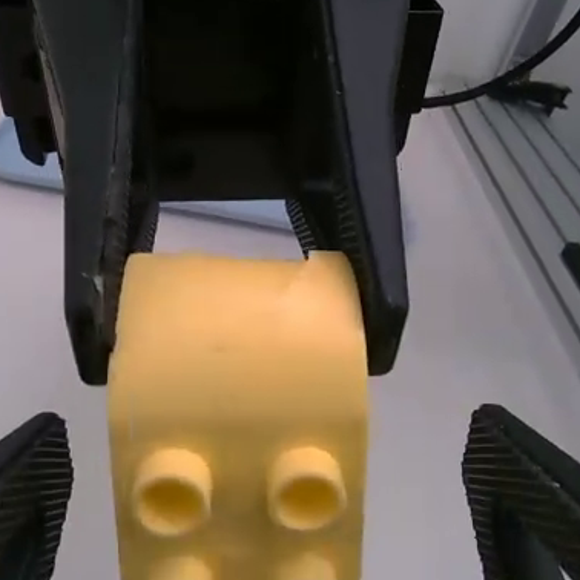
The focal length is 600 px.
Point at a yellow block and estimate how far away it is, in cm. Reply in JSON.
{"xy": [241, 407], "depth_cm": 7.1}
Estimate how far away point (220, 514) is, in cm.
7.4
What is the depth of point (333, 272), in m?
0.08
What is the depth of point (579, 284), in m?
0.49
